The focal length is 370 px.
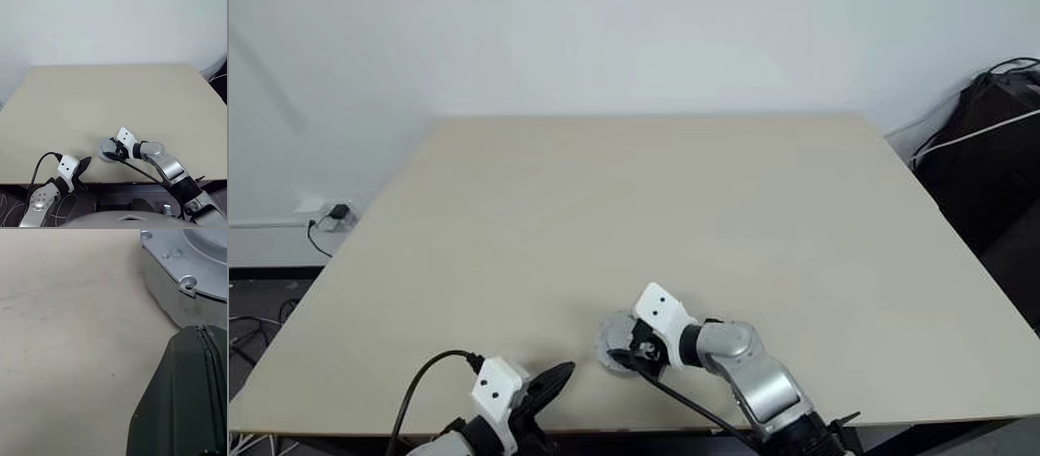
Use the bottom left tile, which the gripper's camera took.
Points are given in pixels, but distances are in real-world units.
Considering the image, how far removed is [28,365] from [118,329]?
3.6 cm

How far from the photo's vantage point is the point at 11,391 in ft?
0.448

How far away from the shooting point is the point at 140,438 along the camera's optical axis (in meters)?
0.064

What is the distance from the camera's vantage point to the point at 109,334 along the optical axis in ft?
0.487

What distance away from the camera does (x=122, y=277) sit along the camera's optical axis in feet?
0.544

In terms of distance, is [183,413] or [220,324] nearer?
[183,413]

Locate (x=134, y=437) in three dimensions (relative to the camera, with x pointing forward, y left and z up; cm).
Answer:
(6.6, -0.4, -1.6)

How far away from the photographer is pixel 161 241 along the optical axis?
0.465ft

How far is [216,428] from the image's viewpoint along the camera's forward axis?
0.193ft

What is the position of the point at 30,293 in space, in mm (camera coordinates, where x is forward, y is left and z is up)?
(164, 35, 21)

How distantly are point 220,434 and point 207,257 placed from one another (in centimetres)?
8.9

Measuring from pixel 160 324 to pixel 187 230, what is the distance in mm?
39

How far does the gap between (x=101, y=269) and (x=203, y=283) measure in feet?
0.192

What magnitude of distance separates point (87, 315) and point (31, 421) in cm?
4.8

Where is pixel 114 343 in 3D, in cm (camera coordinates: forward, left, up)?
(14.6, -0.1, 0.0)

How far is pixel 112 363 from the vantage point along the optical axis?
0.463 ft

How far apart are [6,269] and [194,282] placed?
0.294ft

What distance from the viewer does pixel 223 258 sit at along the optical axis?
12.9 cm

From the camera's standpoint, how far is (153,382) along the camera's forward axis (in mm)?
75

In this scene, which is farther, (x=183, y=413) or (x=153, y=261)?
(x=153, y=261)
